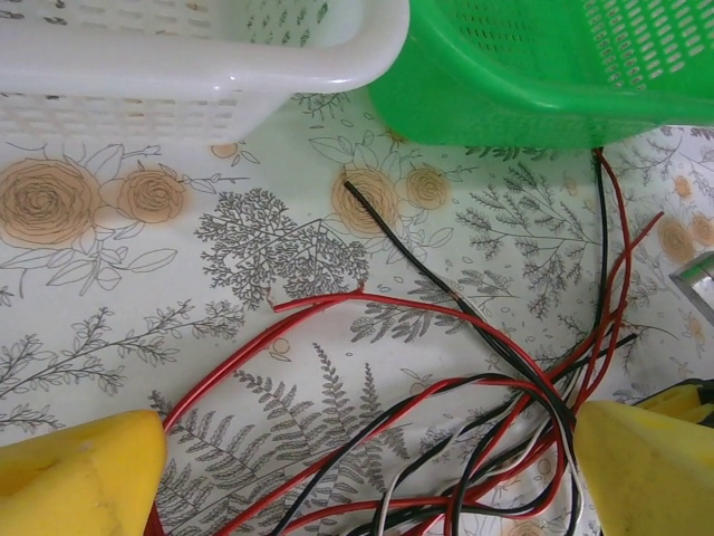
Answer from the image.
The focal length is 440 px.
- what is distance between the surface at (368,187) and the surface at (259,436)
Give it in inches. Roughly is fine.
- I'd say 5 inches.
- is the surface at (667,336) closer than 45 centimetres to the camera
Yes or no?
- yes
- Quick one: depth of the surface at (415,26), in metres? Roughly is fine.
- About 0.16 metres.
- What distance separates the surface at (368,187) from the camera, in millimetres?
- Around 242 millimetres.
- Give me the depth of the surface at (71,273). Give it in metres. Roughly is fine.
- I'd say 0.18 metres.
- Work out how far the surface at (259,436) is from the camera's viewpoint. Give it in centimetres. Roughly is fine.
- 19 centimetres or so.
